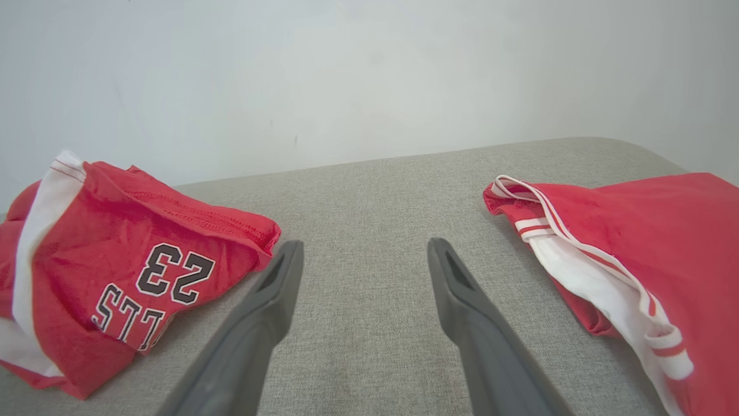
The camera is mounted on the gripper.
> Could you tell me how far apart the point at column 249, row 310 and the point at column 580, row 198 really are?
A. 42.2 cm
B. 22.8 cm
B
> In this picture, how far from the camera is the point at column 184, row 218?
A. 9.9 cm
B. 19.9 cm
B
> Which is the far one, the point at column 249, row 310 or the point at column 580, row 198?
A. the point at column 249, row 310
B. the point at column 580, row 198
B
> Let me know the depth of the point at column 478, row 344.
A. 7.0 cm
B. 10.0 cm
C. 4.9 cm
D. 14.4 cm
A
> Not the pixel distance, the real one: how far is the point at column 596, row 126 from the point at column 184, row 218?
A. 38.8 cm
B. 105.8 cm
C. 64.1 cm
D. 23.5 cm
C
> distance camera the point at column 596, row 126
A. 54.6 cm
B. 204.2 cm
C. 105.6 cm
A
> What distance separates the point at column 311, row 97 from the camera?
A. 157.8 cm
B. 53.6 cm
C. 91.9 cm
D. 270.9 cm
B
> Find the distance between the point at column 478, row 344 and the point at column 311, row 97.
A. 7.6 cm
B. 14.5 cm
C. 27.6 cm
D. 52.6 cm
D
